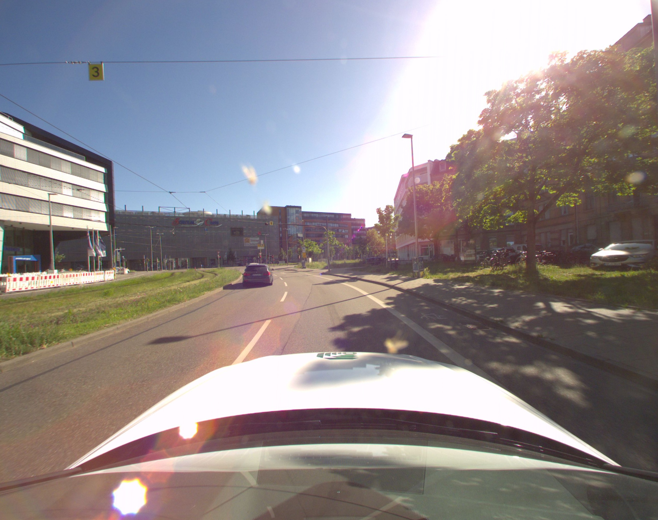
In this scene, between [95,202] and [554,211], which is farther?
[95,202]

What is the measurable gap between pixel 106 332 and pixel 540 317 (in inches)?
370

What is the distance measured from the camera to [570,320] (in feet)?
16.1

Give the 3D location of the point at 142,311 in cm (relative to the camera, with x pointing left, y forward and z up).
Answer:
(560, 720, -154)

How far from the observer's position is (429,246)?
48356 millimetres

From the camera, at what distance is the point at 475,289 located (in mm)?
9250

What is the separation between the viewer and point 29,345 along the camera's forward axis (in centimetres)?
423

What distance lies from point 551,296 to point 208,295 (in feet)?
41.2

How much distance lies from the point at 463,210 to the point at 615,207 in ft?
62.9

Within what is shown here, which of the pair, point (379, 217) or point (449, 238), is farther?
point (449, 238)

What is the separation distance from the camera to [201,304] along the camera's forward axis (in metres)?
9.01

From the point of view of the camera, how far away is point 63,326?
5722 mm

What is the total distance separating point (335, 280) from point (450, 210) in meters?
13.7

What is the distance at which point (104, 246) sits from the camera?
3886 centimetres

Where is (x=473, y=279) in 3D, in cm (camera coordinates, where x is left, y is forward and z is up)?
(-651, 1146, -98)

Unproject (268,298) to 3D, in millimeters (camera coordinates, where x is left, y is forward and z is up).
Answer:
(2589, 9876, -1602)

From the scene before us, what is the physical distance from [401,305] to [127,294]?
1315 centimetres

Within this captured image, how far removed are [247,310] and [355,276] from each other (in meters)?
12.6

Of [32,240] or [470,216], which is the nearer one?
[470,216]

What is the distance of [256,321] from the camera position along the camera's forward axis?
6321 mm

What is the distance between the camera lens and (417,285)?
11.6 meters

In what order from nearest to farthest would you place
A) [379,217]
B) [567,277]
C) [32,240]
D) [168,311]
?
[168,311], [567,277], [379,217], [32,240]

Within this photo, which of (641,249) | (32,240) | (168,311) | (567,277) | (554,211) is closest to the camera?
(168,311)
